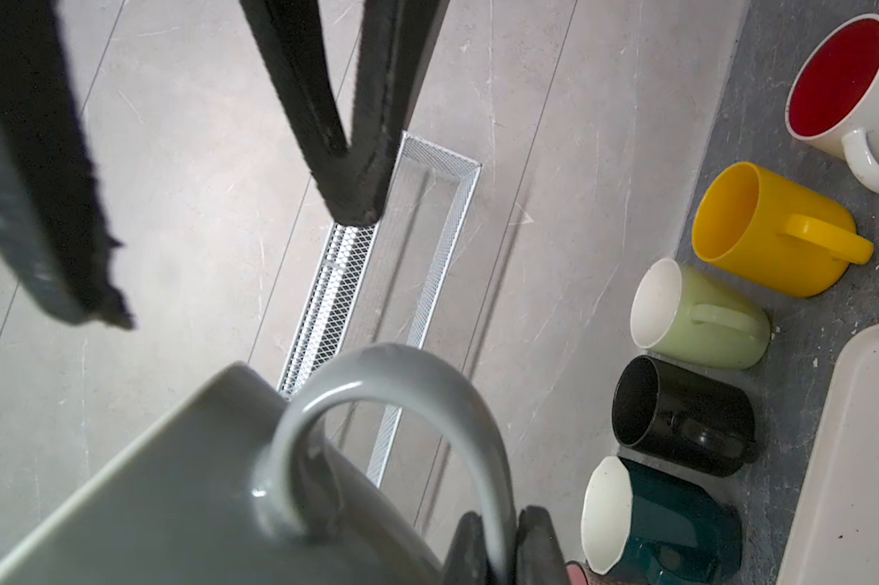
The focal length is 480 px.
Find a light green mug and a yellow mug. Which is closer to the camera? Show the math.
Light green mug: at (695, 320), depth: about 40.8 cm
Yellow mug: at (772, 233), depth: about 35.7 cm
Comparison: 35.7 < 40.8
Answer: yellow mug
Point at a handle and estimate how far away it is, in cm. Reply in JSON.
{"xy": [868, 170], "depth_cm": 32.2}
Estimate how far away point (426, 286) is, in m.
0.597
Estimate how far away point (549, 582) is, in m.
0.076
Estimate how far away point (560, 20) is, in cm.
66.3
